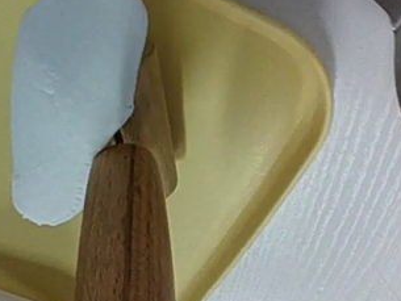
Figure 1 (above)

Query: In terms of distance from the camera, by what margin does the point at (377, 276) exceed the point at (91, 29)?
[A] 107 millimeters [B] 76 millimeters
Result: B
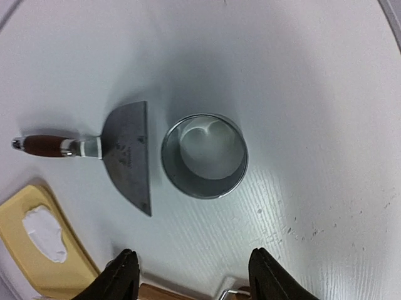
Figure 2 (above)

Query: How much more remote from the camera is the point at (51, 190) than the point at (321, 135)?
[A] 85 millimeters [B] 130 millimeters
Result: A
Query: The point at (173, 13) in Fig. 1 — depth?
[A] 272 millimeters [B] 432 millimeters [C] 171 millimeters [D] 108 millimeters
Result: C
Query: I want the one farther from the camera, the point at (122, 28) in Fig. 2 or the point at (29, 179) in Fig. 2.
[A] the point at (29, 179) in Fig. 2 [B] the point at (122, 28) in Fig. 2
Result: A
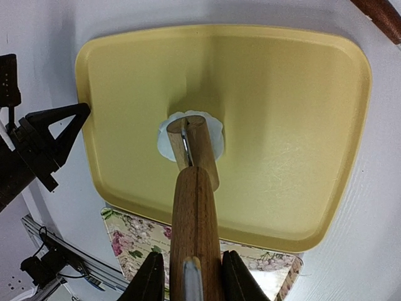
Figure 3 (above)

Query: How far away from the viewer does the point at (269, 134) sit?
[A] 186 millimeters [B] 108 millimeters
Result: A
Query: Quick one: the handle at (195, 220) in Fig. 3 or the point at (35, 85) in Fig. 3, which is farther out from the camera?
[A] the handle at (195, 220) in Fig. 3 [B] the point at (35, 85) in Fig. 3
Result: B
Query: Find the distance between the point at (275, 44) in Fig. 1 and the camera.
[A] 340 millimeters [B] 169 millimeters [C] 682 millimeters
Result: B
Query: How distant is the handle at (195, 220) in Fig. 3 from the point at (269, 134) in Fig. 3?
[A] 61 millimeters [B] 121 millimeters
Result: B
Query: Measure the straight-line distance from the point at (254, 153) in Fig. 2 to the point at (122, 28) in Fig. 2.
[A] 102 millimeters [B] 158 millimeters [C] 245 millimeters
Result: B
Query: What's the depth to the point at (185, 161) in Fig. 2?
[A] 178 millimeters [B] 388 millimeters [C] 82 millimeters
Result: A
